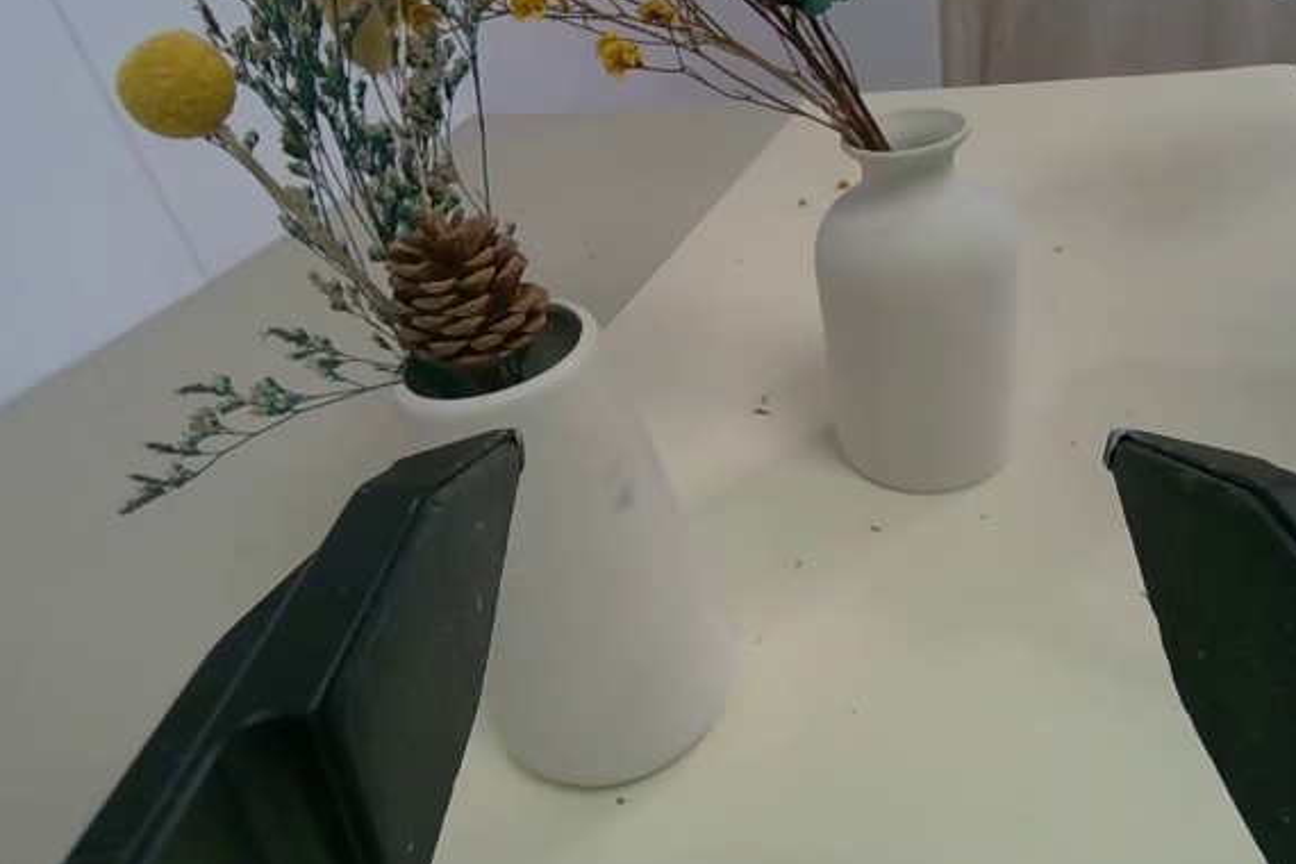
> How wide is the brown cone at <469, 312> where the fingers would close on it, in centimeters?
About 3.3 centimeters across.
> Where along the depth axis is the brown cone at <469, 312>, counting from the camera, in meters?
Close to 0.211 meters.
